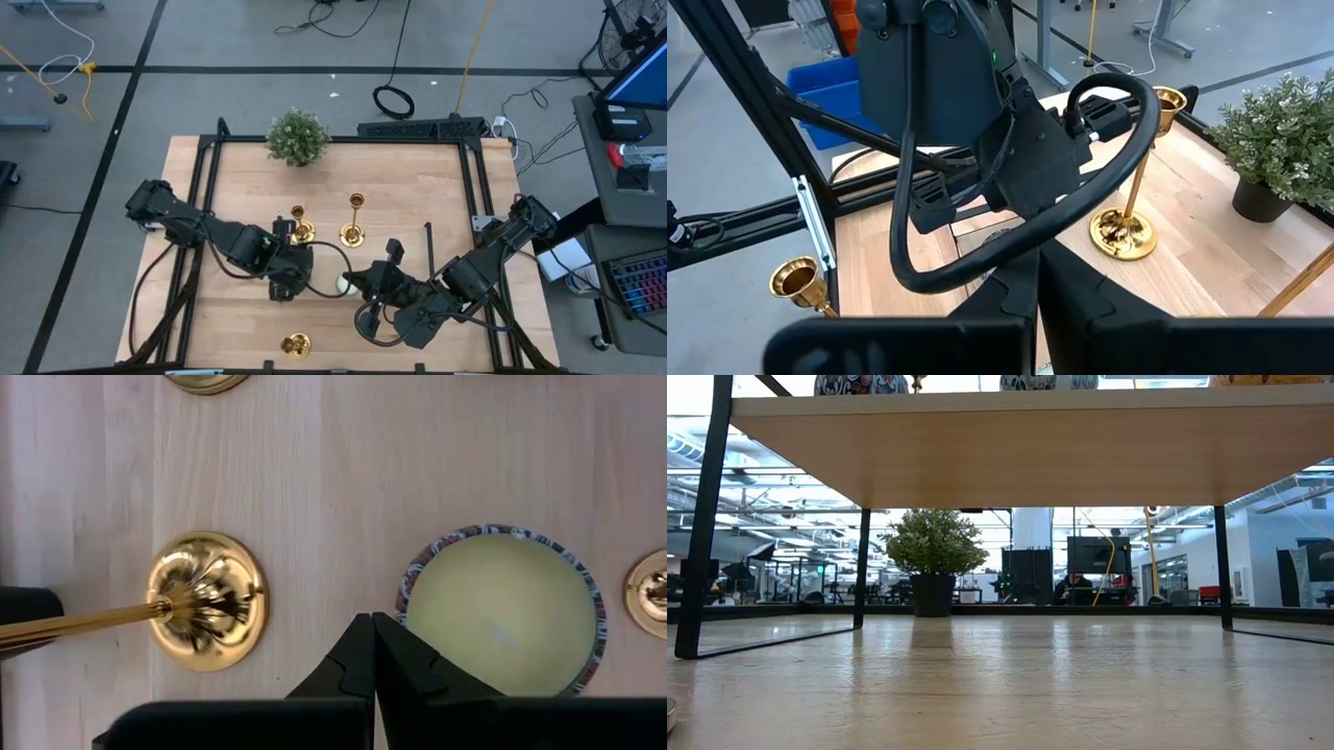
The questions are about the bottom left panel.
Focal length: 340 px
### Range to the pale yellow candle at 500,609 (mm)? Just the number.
127

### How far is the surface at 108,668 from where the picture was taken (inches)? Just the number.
14.2

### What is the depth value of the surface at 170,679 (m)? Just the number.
0.170

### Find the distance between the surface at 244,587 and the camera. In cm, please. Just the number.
15.2

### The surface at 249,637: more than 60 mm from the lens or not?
Yep.

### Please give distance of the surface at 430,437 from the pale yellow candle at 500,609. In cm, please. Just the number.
7.4

